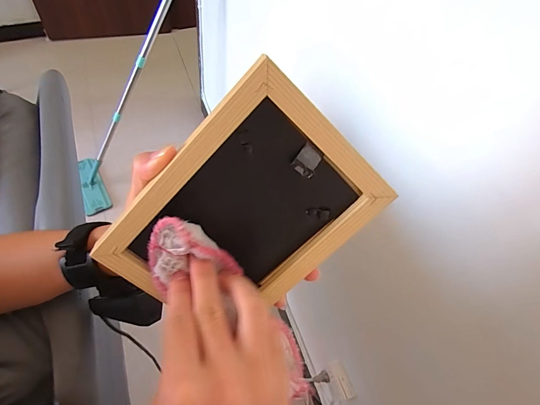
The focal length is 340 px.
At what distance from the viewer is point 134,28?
2000 millimetres

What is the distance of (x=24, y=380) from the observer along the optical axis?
28.2 cm

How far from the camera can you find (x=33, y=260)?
0.27 meters

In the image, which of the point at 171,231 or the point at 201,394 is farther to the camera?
the point at 171,231

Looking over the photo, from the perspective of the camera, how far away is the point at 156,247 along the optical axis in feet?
0.66

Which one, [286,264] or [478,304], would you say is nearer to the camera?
[286,264]

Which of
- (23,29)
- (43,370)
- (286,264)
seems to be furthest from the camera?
(23,29)

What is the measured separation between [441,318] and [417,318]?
5.8cm

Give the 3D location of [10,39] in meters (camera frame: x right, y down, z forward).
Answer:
(-1.511, -0.948, 1.820)

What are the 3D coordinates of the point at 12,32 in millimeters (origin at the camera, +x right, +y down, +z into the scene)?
(-1494, -985, 1812)

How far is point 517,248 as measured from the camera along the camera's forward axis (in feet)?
2.60

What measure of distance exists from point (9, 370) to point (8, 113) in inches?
13.25

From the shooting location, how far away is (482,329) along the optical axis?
2.717 ft

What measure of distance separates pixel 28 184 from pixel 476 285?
93.0 centimetres

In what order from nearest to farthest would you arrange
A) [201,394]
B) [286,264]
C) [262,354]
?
[201,394] → [262,354] → [286,264]

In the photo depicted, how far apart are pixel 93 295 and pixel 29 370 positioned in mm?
85

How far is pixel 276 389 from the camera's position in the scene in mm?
173

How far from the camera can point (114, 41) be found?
201.8cm

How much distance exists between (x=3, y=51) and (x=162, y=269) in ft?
7.87

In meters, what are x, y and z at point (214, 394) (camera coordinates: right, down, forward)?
(-0.025, 0.086, 0.150)

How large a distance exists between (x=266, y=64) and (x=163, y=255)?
0.12 metres

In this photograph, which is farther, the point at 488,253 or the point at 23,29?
the point at 23,29

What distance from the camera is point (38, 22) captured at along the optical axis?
182.3 cm
